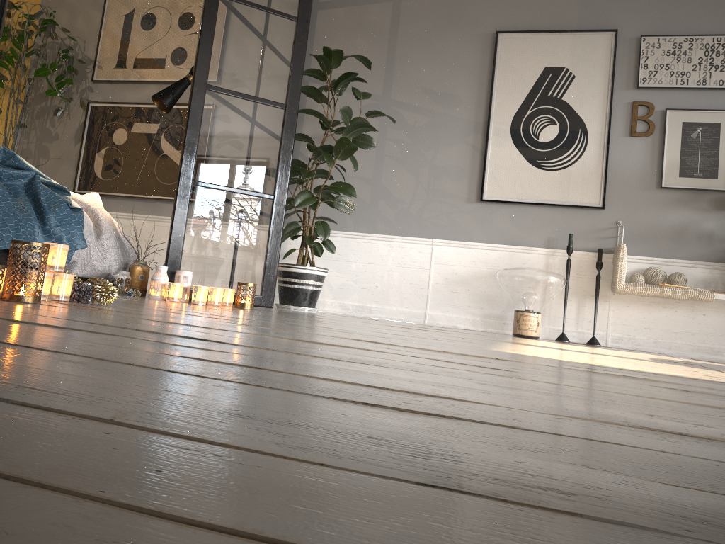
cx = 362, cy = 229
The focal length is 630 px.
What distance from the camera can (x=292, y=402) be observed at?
2.51 ft

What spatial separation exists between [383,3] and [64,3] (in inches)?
118

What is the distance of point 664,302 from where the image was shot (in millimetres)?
3954

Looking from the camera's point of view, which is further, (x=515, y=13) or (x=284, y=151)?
(x=515, y=13)

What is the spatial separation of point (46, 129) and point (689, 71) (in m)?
5.14

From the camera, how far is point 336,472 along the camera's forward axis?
0.48 m

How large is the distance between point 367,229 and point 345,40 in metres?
1.49

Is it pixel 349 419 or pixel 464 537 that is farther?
pixel 349 419

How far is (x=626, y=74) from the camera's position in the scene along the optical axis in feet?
13.8

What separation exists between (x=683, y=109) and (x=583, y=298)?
4.53ft

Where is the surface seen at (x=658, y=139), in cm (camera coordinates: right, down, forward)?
(194, -58, 410)

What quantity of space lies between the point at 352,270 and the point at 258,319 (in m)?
2.06

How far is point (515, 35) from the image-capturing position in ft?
14.6

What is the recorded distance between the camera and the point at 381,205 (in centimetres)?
457

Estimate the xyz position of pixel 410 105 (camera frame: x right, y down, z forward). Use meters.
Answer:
(0.36, -0.91, 4.61)

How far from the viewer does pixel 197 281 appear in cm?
348

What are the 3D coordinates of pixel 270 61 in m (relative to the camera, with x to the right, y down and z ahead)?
(-0.55, -1.00, 3.74)

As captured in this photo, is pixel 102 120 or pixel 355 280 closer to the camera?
pixel 355 280

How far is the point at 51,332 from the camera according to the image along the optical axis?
1245 mm

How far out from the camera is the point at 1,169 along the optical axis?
3.07 m

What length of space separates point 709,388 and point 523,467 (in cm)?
139

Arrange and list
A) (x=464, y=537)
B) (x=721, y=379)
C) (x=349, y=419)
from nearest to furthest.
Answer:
(x=464, y=537) → (x=349, y=419) → (x=721, y=379)

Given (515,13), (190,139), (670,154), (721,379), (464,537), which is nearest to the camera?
(464,537)
